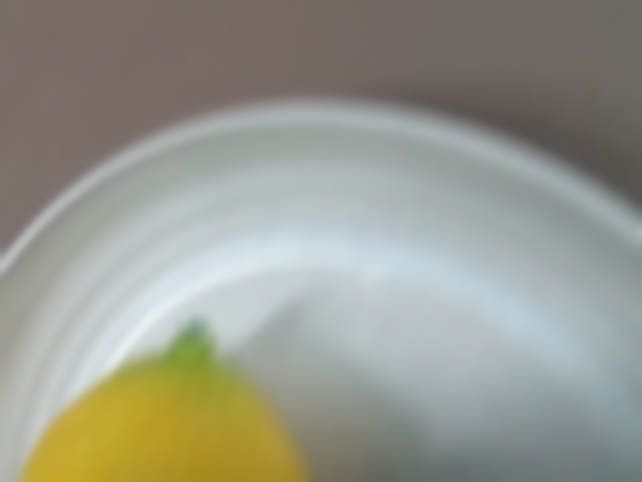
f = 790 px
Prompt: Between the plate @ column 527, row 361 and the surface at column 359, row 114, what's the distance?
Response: 0.056 meters

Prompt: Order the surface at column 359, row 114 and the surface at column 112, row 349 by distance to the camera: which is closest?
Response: The surface at column 359, row 114

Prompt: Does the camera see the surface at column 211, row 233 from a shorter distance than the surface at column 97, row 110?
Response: Yep

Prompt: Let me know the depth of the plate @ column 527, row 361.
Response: 0.154 meters

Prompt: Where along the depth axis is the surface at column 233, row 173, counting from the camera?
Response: 0.168 meters

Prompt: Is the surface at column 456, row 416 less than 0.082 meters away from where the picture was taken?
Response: Nope

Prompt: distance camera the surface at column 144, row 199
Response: 0.174 meters

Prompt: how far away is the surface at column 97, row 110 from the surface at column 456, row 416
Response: 0.121 meters

